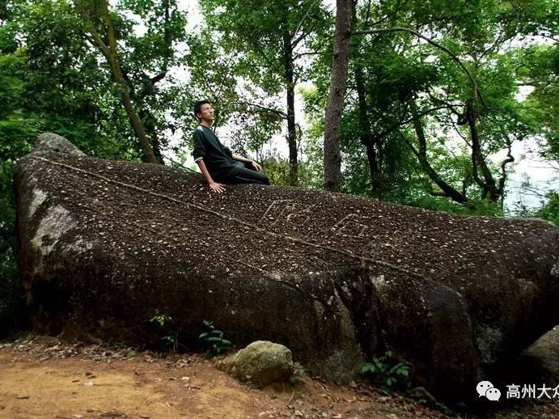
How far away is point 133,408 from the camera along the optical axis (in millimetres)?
3418

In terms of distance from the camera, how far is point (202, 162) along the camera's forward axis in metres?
6.43

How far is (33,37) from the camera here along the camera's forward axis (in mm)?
9929

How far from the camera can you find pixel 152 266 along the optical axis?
5106mm

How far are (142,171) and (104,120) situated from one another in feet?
15.7

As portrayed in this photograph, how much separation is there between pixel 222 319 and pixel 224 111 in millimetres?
10516

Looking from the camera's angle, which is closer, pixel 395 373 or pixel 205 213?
pixel 395 373

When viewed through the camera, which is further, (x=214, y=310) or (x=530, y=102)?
(x=530, y=102)

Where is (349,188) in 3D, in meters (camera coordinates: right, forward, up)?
(2.28, 14.19, 0.70)

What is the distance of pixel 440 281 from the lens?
5.27 metres

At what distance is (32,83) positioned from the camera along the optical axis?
943 cm

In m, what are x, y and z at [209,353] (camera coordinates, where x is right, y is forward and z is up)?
(-0.76, 4.75, -1.56)

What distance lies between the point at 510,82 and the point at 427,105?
2.33 m

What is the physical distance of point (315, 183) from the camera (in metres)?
16.0

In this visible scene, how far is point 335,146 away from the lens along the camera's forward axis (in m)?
9.56

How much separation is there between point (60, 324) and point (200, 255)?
1.78 m

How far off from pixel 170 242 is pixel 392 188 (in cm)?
909

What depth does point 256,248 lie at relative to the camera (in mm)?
5536

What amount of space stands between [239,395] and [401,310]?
2.23 m

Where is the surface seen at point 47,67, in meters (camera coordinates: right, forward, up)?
(-5.24, 9.98, 3.21)

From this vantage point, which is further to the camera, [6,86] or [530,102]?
[530,102]

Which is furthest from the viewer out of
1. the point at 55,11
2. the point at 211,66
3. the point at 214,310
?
the point at 211,66

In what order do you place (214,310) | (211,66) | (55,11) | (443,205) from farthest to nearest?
(211,66) → (443,205) → (55,11) → (214,310)
